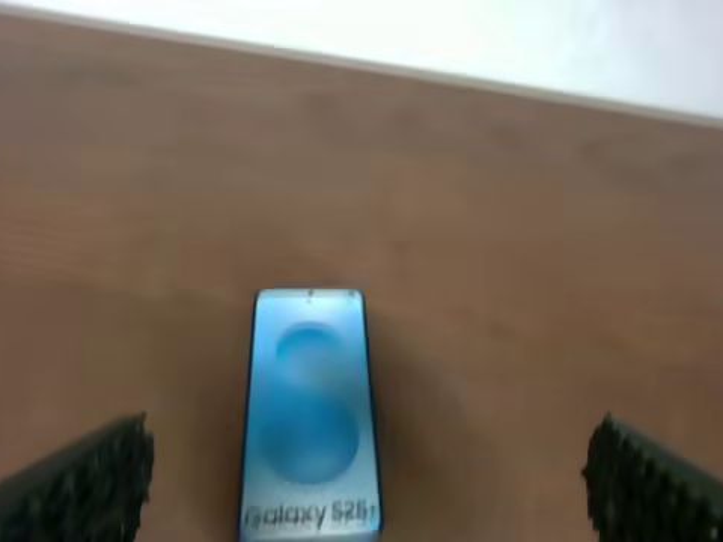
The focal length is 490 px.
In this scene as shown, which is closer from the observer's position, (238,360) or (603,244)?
(238,360)

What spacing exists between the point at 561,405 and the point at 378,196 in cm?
21.9

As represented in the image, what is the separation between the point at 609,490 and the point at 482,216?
0.352 metres

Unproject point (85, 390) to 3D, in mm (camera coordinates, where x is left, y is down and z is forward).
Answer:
(162, 70, 289)

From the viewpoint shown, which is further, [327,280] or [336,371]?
[327,280]

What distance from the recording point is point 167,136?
438 millimetres

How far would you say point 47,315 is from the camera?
0.316 metres

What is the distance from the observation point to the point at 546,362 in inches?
13.30

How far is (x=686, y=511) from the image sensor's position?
65mm

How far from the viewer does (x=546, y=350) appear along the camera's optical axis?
0.344 m

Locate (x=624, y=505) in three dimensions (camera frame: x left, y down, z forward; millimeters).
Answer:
(-45, 40, 81)

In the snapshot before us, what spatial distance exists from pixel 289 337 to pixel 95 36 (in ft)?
1.412

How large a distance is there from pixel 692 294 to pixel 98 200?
48.1 cm

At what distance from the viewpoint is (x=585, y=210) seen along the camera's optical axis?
1.454ft

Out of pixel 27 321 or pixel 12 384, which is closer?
pixel 12 384

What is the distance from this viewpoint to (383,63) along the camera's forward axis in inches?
21.83

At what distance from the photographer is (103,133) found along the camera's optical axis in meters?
0.430
